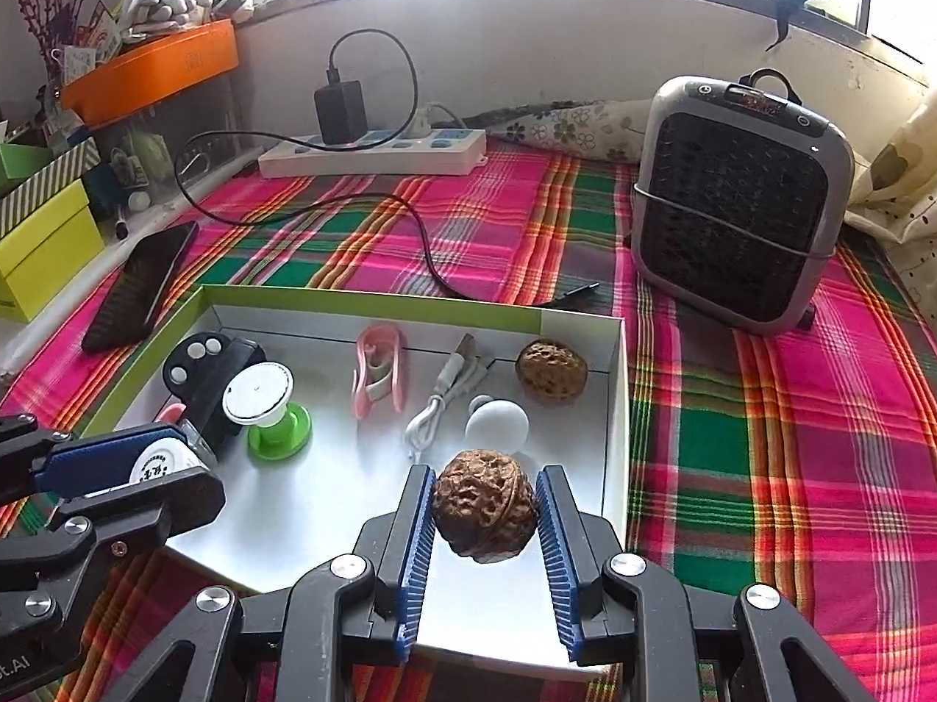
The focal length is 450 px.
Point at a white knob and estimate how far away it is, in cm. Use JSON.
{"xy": [499, 423], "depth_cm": 17.5}
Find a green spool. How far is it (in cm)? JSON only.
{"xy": [268, 413], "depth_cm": 16.8}
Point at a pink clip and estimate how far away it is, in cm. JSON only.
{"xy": [373, 374], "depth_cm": 20.7}
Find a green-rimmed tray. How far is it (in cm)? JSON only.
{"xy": [373, 298], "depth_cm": 21.3}
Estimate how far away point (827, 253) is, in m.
0.176
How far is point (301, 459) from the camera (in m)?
0.189
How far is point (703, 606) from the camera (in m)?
0.068
